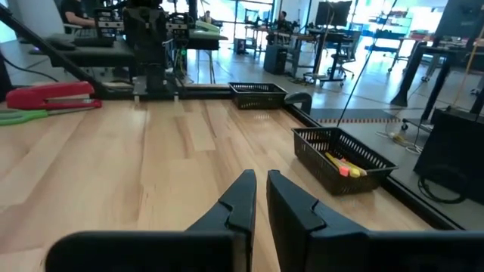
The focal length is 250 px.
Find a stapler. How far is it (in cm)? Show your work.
Pixel: (38, 97)
Endpoints: (53, 84), (54, 109)
Span in pixels = sqrt((54 - 53)**2 + (109 - 84)**2) = 25 px
True span ~ 5.8 cm
Depth = focal length * true span / span in pixels = 250 * 5.8 / 25 = 58.0 cm
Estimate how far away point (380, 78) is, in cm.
492.7
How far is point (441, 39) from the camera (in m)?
2.79
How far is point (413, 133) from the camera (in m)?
2.84
